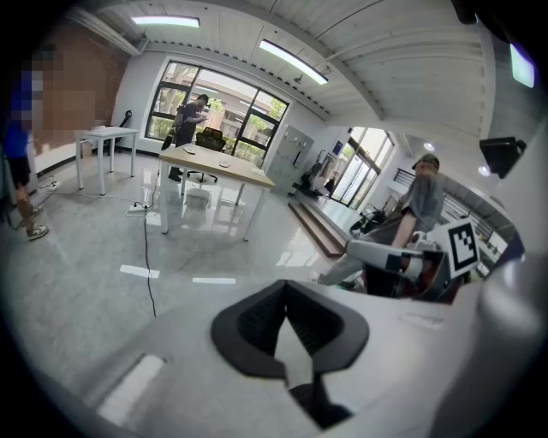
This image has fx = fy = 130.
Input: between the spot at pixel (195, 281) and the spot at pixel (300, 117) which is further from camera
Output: The spot at pixel (300, 117).
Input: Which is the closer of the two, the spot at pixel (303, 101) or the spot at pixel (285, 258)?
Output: The spot at pixel (285, 258).
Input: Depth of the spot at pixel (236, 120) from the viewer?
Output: Approx. 2.9 m.
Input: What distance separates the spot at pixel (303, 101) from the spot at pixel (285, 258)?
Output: Approx. 3.8 m.
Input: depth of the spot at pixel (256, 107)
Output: Approx. 2.8 m.
